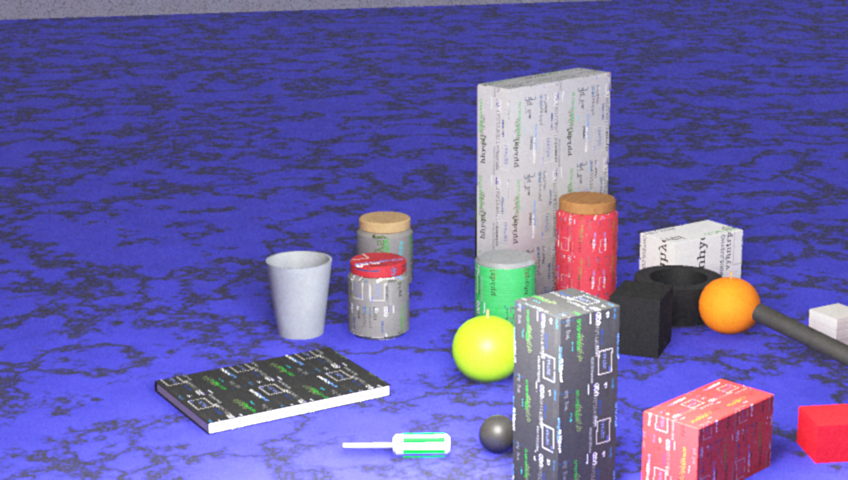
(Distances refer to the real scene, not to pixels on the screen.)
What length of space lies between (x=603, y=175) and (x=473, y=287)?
0.237 metres

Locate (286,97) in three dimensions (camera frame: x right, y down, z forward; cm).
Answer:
(-31.7, -32.8, 360.8)

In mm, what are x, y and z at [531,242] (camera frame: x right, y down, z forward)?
(143, 3, 2087)

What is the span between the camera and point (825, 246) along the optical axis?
2349mm

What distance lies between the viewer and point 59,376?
1817 millimetres

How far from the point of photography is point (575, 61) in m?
4.115

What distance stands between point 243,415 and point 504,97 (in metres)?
0.588

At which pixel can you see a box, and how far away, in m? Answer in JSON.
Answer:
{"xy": [709, 434], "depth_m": 1.468}

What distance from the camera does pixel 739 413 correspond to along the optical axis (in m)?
1.498

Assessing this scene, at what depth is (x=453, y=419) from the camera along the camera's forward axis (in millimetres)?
1683

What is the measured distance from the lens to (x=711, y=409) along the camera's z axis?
4.918 feet

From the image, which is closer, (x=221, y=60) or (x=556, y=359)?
(x=556, y=359)

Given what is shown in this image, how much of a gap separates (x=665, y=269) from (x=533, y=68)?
6.560 feet

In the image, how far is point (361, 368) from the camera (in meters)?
1.801

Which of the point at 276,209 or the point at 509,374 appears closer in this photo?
the point at 509,374

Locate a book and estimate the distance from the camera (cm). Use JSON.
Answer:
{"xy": [270, 389], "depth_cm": 173.7}

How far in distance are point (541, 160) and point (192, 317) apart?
50.1 cm

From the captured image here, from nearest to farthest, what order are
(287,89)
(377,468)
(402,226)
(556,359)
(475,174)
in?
(556,359), (377,468), (402,226), (475,174), (287,89)

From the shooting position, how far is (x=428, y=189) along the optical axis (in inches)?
106.95
